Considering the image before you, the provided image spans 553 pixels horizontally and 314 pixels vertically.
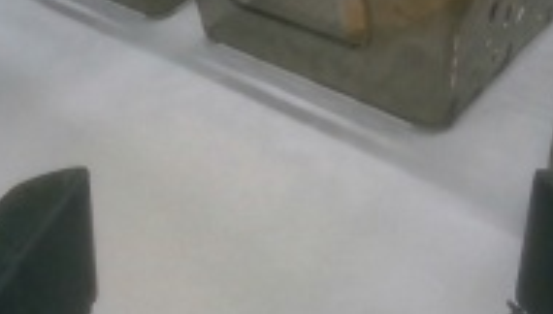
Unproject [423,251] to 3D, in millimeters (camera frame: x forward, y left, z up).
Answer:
(228, -52, -34)

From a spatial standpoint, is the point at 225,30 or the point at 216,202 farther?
the point at 225,30

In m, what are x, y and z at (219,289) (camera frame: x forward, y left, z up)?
(0.227, 0.021, -0.048)

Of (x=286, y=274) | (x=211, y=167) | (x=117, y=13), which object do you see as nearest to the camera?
(x=286, y=274)

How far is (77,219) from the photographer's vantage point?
0.084m

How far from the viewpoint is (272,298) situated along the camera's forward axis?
0.726 ft

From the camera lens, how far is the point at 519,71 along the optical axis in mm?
291

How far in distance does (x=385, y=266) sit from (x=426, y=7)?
9.4 centimetres

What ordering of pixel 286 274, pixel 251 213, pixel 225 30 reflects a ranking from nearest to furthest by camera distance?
pixel 286 274, pixel 251 213, pixel 225 30

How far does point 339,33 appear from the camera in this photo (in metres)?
0.270

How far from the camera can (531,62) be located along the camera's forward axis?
0.295 m

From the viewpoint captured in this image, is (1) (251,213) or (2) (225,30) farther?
(2) (225,30)

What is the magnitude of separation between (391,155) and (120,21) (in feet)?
0.638

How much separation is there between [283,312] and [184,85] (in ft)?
0.472

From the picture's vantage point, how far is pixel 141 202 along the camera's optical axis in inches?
10.38

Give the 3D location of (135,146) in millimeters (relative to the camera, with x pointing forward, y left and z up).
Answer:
(290, 65, 5)

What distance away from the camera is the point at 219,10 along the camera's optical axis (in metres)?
0.321

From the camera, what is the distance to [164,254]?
0.241 metres

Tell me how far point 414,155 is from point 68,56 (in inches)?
8.08

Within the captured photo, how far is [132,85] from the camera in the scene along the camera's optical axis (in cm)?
32.6

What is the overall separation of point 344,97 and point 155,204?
0.100 m

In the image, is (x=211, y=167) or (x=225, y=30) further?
(x=225, y=30)

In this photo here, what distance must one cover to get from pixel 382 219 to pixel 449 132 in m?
0.056
